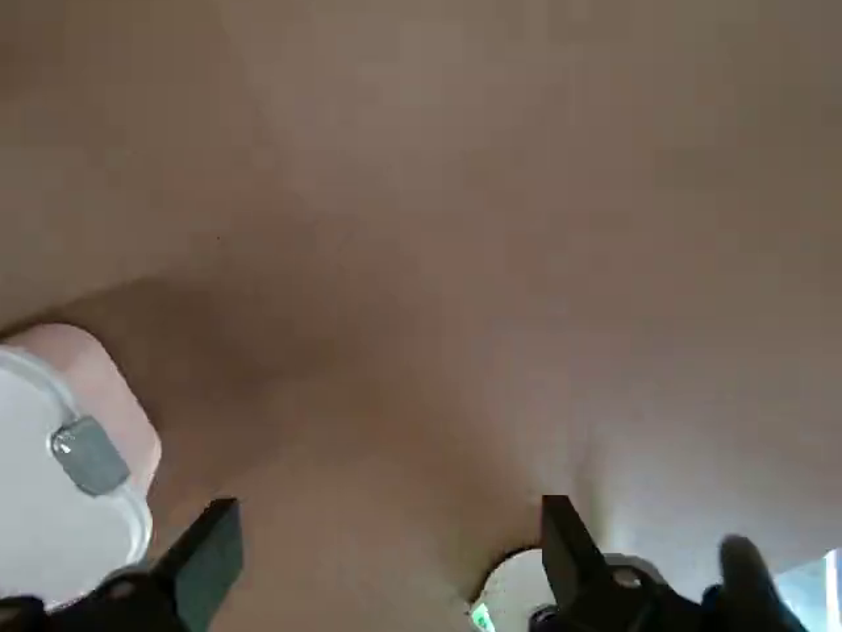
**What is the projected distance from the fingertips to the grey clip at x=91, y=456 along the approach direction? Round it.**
10 inches

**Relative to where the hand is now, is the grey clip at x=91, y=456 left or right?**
left

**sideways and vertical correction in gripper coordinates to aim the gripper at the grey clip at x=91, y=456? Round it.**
11 inches left, 4 inches down

